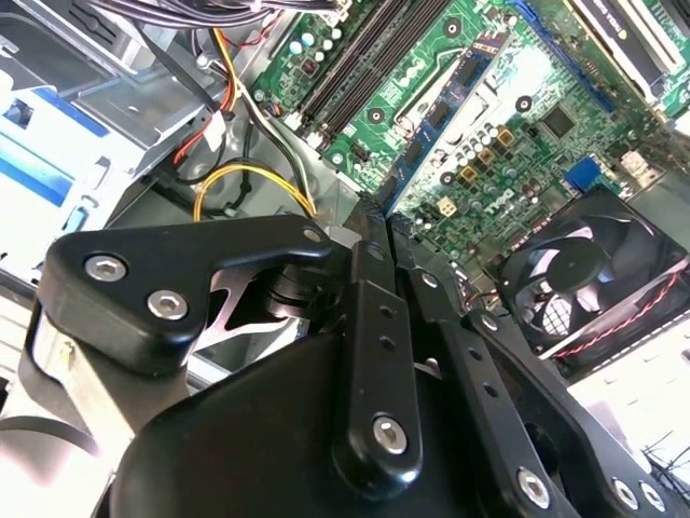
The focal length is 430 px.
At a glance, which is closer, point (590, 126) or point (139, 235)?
point (139, 235)

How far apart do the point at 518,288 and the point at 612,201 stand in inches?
3.13

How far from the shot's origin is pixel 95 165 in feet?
0.588

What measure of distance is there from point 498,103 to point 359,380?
28.3 cm

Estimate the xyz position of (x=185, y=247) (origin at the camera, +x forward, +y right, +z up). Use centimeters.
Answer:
(8.9, -3.3, 0.2)

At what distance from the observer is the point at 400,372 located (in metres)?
0.076

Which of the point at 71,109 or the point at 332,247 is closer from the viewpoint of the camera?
the point at 332,247

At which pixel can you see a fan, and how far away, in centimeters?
[589, 282], 24.6 centimeters

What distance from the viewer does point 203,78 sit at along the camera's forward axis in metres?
0.289

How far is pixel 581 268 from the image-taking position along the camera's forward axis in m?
0.254

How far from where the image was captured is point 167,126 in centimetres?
19.7

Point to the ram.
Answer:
[454, 96]

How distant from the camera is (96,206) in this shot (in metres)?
0.192

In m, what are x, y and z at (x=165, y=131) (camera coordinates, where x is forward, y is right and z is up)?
(0.193, -0.081, 0.057)

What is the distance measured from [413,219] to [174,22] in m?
0.219

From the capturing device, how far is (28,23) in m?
0.189

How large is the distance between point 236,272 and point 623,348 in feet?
0.713

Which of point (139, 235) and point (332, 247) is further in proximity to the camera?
point (332, 247)

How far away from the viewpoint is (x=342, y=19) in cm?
25.8
